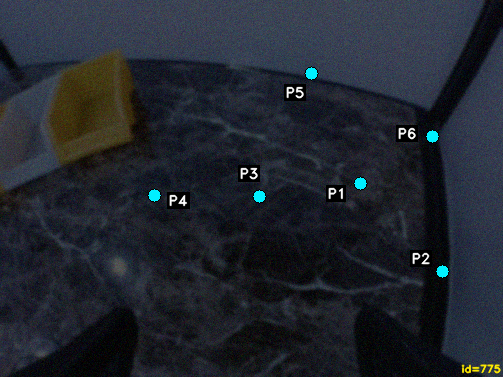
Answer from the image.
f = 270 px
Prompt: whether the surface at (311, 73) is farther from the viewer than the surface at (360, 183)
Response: Yes

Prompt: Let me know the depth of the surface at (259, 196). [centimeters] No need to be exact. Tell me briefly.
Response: I'd say 31 cm.

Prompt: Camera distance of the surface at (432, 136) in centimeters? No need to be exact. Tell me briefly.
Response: 38 cm from the camera.

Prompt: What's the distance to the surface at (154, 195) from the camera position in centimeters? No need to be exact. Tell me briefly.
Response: About 32 cm from the camera.

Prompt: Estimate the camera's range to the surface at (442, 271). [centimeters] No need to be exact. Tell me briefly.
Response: Around 26 cm.

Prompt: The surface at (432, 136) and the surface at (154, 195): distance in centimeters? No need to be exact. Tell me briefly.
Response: Straight line: 45 cm.

